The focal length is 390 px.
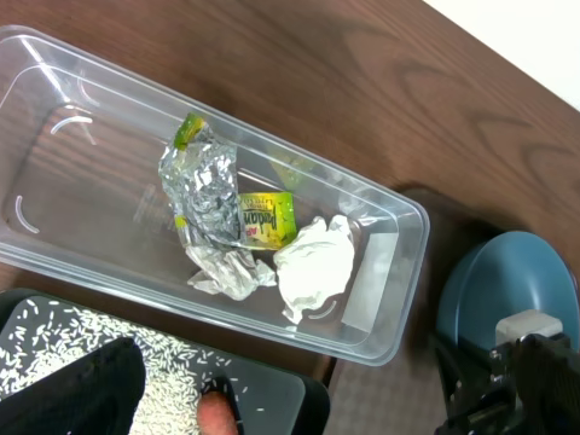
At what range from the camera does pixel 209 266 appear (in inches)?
12.63

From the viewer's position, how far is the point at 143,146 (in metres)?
0.351

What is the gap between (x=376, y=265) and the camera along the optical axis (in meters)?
0.358

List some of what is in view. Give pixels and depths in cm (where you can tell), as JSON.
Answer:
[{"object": "clear tub", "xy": [9, 247]}, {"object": "yellow-green wrapper", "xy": [265, 220], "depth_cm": 35.6}, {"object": "dark-blue plate", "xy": [510, 290], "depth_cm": 44.3}]

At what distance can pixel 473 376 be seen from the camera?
30.0 centimetres

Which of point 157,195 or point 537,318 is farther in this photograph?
point 157,195

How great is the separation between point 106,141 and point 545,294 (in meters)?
0.488

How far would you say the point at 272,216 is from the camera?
36.2 centimetres

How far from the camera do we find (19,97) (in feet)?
0.936

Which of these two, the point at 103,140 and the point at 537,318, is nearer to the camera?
the point at 537,318

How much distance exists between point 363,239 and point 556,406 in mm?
319

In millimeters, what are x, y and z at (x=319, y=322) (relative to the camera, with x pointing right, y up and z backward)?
(29, -100, -377)

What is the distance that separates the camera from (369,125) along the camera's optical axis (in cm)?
41.9

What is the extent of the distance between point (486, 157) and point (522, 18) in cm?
16.1

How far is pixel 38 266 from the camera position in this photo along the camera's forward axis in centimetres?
23.8

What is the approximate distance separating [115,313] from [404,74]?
1.243 ft

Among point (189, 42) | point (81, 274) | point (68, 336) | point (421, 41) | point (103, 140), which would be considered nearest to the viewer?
point (81, 274)

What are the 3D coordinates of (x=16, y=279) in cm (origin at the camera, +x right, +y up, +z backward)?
(-20.7, -4.7, -31.5)
